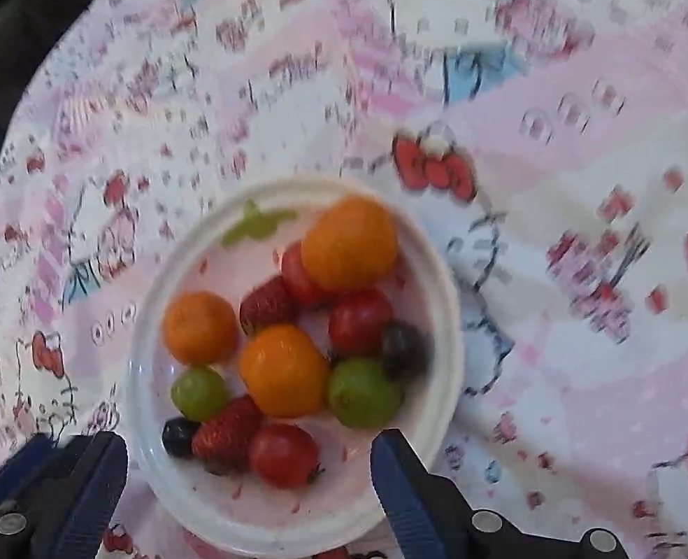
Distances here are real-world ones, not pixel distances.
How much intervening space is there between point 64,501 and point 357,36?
293 mm

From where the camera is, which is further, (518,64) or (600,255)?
(518,64)

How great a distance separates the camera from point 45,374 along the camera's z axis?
289mm

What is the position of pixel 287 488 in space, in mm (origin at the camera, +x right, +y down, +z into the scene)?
(-25, 104, 196)

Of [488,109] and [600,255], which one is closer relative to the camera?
[600,255]

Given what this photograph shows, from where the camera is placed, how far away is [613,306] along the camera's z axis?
0.510 feet

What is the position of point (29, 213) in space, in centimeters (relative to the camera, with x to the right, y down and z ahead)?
(-32.1, -8.0, 36.0)

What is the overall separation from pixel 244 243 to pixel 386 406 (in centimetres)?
13.1

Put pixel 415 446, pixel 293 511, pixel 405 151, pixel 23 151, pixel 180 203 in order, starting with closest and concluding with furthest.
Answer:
pixel 415 446 < pixel 293 511 < pixel 405 151 < pixel 180 203 < pixel 23 151

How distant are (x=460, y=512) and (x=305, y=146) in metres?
0.213

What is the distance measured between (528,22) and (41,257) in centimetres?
42.6

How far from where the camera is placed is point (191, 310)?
0.729 ft

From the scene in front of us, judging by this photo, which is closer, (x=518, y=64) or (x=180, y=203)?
(x=518, y=64)

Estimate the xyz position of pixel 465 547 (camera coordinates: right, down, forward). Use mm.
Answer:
(26, 50, 70)

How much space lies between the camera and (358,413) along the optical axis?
0.581 feet

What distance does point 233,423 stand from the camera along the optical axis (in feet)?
0.665

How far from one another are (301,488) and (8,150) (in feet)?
1.599

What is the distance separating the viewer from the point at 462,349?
0.165 m

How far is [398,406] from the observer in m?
0.182

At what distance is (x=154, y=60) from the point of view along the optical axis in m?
0.383

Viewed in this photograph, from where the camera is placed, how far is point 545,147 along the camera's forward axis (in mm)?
181

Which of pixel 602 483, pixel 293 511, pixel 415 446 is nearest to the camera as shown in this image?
pixel 602 483

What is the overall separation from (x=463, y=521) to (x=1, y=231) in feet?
1.624
